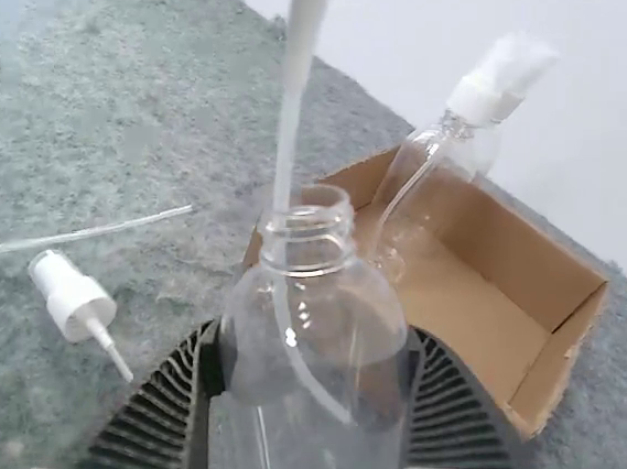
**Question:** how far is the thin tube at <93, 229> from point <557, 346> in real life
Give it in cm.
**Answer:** 25.7

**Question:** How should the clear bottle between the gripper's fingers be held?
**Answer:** Hold it upright around its body with a gentle, steady grip so its thin wall isn't squashed and its neck stays clear.

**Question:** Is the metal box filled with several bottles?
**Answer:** No, the box is cardboard and only one bottle can be seen in it.

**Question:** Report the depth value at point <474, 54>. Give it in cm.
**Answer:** 43.9

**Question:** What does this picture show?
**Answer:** A gripper with dark ridged fingers is at a clear bottle with a thin tube going into its neck, while a cardboard box with another clear bottle and some loose white parts lie on a mottled grey-green surface.

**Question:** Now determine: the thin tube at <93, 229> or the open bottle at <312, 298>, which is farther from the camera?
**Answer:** thin tube

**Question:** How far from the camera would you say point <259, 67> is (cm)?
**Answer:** 46.1

